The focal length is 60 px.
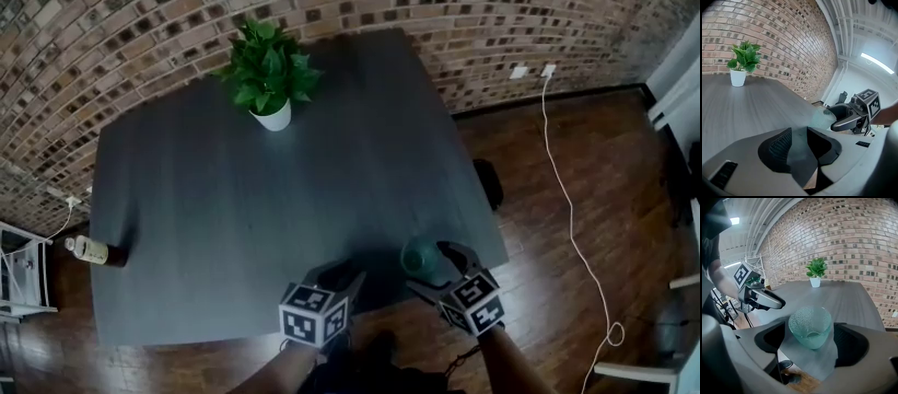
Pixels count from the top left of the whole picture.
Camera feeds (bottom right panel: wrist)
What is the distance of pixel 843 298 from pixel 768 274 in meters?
2.271

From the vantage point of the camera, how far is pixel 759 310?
0.361 meters

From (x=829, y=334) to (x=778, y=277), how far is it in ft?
5.444

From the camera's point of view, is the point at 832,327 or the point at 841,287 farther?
the point at 841,287

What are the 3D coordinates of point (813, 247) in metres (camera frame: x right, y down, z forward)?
(0.158, -0.663, 0.625)

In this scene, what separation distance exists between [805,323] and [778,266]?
1535mm

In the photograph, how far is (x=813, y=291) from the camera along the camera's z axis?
1.541 ft

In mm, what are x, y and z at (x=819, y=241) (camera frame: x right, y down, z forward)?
(221, -698, 537)

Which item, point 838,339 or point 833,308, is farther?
point 833,308

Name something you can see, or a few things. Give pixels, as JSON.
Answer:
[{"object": "cup", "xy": [810, 327]}]

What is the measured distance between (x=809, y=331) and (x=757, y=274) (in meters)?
0.268

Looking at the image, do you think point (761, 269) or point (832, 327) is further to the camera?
point (761, 269)

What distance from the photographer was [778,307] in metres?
0.181

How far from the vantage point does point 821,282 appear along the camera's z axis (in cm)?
67.2

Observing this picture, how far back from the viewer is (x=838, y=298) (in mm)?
290

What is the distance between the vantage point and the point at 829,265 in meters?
0.601

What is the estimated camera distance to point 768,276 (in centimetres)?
203.0

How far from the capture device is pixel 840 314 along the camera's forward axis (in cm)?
19.2
